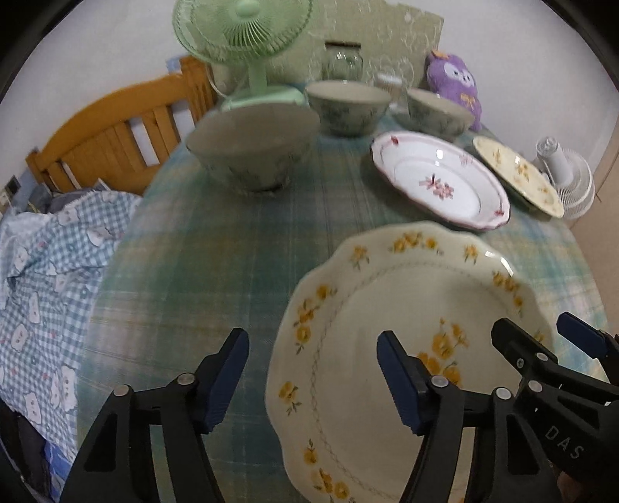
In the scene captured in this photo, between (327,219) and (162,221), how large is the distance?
0.171 m

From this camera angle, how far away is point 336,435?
0.107 metres

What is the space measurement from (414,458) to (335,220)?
19.9 centimetres

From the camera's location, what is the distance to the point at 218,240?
0.198m

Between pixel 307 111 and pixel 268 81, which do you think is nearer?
pixel 307 111

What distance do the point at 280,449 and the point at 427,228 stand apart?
184 millimetres

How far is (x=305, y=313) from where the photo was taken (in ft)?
0.430

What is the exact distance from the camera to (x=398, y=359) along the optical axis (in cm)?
8.1

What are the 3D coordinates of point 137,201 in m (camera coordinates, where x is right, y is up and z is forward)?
(-0.541, 0.213, 0.566)

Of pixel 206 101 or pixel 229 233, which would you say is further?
pixel 206 101

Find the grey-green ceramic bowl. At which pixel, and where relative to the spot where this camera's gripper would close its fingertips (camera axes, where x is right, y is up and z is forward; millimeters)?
(253, 149), offset (-41, 121, 20)

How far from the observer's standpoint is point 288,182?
0.789 ft

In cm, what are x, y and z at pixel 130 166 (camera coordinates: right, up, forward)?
(-60.6, 34.5, 56.5)

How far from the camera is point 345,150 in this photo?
28.2 centimetres

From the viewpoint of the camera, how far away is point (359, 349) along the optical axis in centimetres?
13.9

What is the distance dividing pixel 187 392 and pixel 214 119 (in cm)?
24.5

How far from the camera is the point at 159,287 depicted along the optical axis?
171 mm
